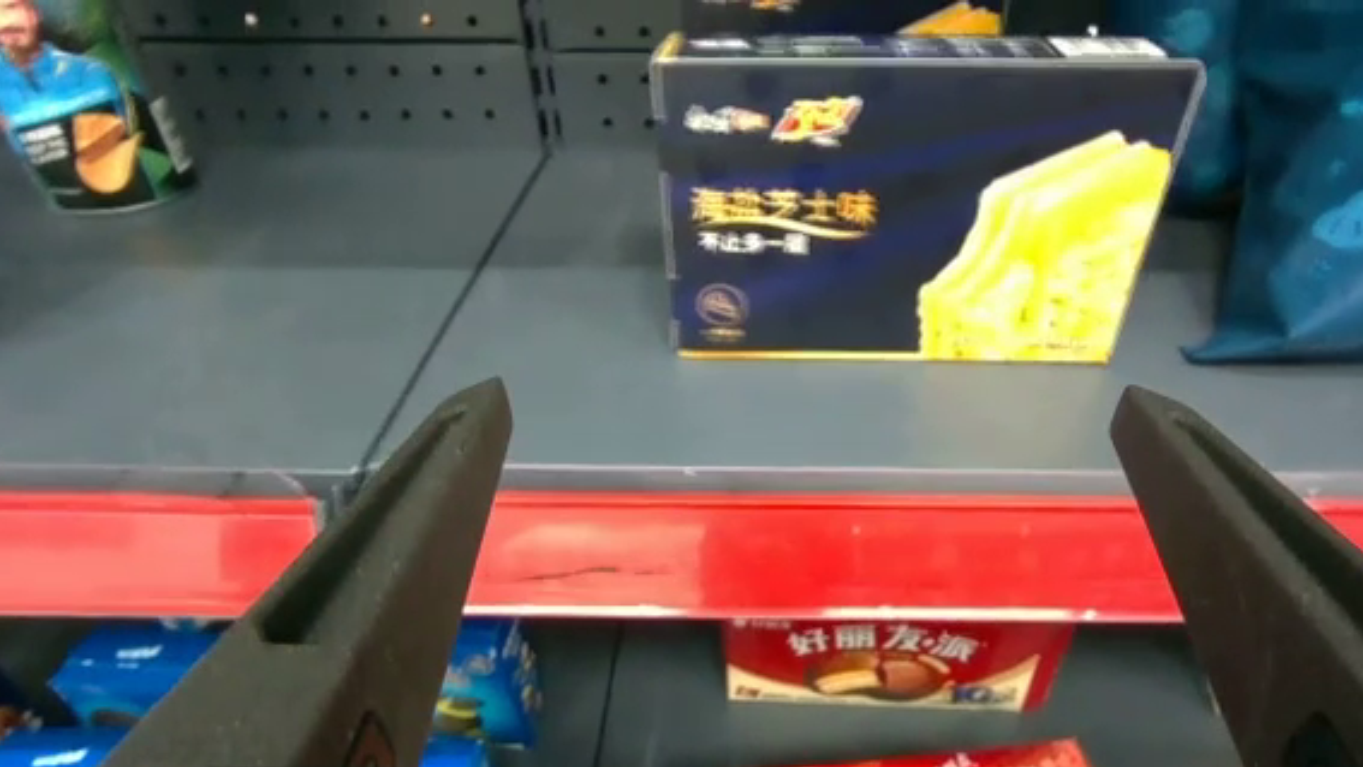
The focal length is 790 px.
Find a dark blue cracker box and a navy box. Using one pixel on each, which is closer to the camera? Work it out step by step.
Dark blue cracker box: pixel (126, 664), depth: about 51.4 cm
Navy box: pixel (917, 181), depth: about 24.9 cm
Compare the depths: 24.9 < 51.4
Closer to the camera: navy box
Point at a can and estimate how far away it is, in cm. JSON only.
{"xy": [87, 128], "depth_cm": 38.3}
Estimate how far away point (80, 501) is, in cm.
25.3
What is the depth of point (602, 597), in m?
0.250
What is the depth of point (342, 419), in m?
0.272
